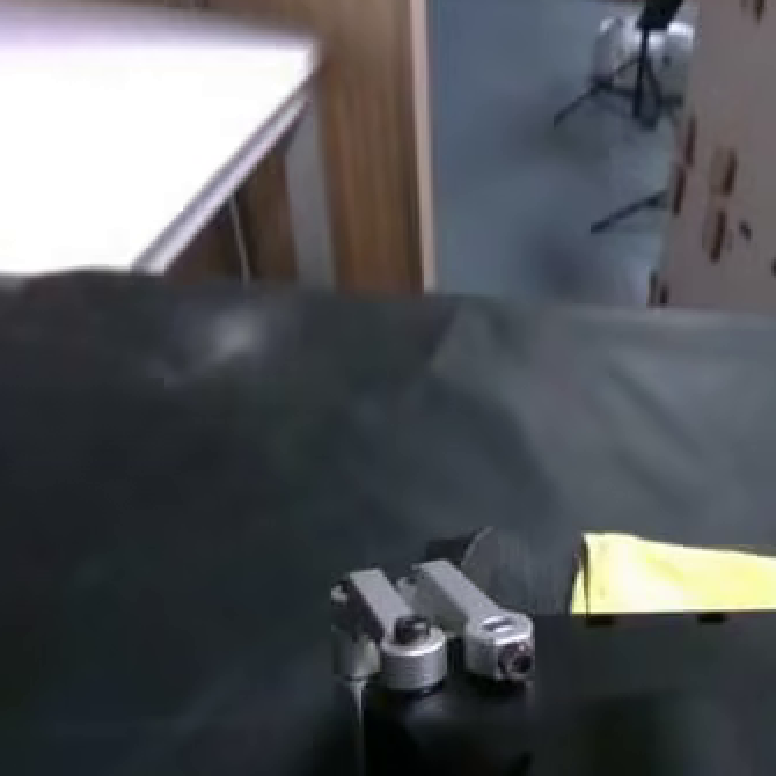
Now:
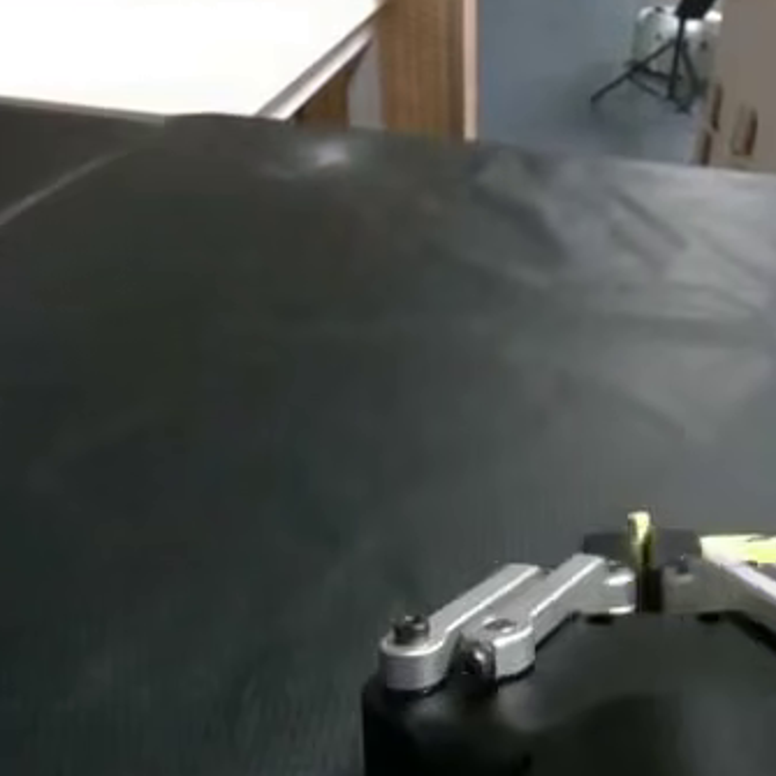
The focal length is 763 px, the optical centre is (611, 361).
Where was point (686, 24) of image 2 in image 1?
[649, 37]
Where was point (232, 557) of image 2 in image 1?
out of view
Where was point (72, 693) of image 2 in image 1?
out of view
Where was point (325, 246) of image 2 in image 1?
[216, 521]
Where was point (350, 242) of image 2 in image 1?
[254, 506]
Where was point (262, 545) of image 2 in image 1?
out of view
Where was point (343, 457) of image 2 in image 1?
out of view
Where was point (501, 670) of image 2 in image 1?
moved
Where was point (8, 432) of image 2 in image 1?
out of view
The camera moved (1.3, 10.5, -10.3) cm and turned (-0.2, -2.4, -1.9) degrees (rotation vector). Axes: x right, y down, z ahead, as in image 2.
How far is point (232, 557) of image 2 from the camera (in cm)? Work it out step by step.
Match in image 1: out of view, so can't triangulate
Estimated depth ≈ 21.9 cm
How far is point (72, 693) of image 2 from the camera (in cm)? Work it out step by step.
Match in image 1: out of view, so can't triangulate
Estimated depth ≈ 18.1 cm
